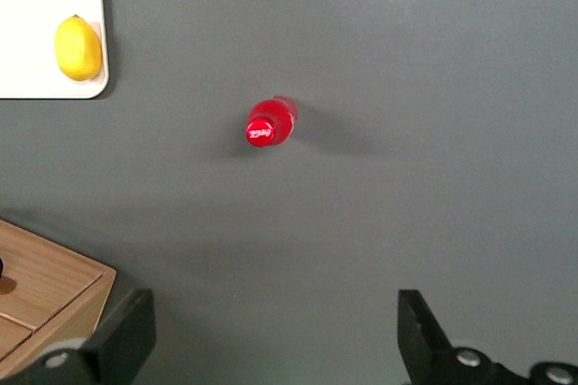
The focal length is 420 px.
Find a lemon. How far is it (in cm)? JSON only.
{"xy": [75, 41], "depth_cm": 52.6}
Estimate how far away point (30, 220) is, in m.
0.627
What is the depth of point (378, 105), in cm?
57.1
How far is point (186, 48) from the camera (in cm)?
56.6
